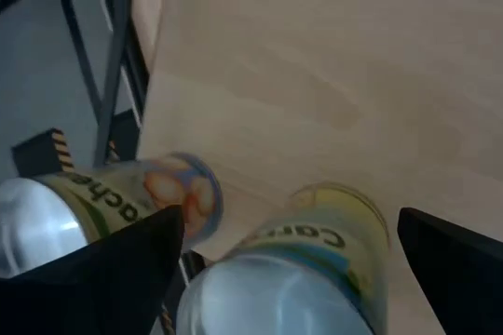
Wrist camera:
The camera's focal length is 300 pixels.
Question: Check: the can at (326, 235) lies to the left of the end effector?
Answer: No.

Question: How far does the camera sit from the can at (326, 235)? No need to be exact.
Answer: ~110 millimetres.

